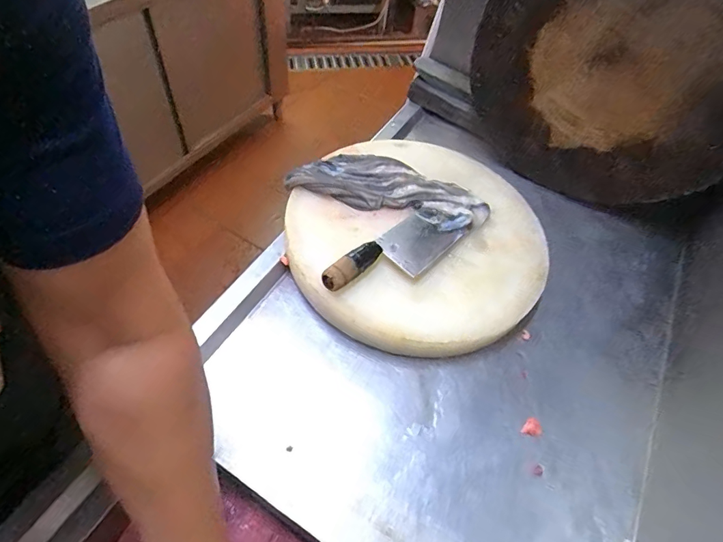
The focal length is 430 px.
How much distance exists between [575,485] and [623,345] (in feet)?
0.73

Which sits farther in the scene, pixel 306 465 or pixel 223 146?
pixel 223 146

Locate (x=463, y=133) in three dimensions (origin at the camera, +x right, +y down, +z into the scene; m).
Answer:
(0.207, -0.282, 0.897)

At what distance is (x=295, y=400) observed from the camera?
21.06 inches

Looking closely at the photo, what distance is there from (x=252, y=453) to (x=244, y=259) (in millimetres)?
1218

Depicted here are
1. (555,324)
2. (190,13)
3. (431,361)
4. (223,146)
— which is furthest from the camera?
(223,146)

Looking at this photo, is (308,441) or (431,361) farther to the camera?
(431,361)

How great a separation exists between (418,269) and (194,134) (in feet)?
5.50

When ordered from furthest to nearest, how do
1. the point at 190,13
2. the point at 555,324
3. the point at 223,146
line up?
the point at 223,146
the point at 190,13
the point at 555,324

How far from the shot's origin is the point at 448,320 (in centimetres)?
57.7

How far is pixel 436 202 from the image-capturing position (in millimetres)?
674

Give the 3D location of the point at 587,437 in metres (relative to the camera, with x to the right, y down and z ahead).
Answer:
(0.270, 0.201, 0.541)

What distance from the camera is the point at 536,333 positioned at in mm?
630

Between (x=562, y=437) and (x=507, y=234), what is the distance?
0.29m

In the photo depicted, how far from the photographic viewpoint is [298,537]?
1.628ft

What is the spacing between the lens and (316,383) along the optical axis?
1.809 feet

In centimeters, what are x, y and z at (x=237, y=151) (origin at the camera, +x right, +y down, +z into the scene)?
(-62.6, -59.9, 211.1)

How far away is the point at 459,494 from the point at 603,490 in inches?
6.38

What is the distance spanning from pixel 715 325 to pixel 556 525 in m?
0.34

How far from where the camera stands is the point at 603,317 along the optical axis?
25.83 inches

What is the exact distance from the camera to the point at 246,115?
77.15 inches

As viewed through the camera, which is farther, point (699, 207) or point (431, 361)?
point (699, 207)

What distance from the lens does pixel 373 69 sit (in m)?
2.57
